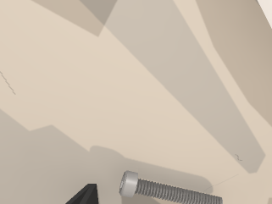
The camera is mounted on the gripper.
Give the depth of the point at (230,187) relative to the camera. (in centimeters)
~13.6 centimeters
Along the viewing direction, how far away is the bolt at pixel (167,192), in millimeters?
~129 millimeters
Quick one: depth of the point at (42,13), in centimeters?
~10.8 centimeters
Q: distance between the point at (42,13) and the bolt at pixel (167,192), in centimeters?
~7.2 centimeters
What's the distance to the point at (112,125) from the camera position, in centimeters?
~12.4 centimeters
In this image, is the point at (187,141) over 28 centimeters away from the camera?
no
